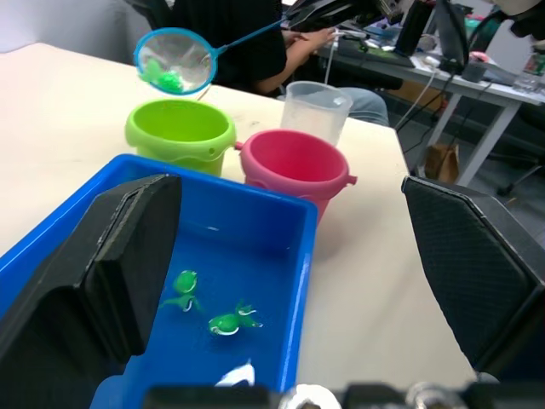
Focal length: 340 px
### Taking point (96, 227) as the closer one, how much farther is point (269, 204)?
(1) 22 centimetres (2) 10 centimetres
1

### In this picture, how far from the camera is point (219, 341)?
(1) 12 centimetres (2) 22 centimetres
2

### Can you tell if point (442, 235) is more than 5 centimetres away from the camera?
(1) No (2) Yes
2

